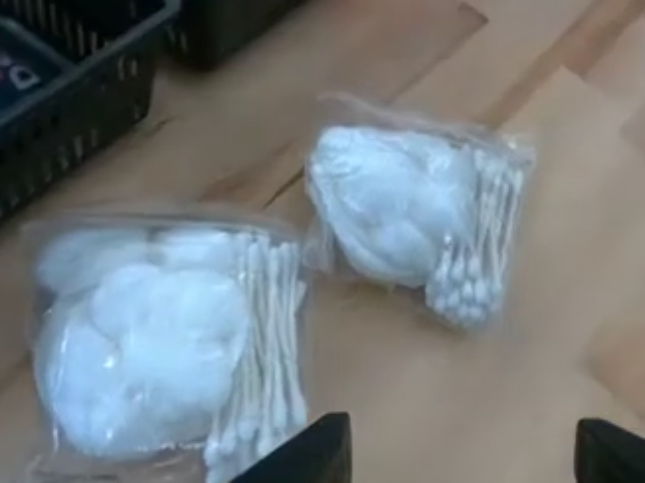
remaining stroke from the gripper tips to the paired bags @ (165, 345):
7.9 cm
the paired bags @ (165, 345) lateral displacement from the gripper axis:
8.2 cm to the left
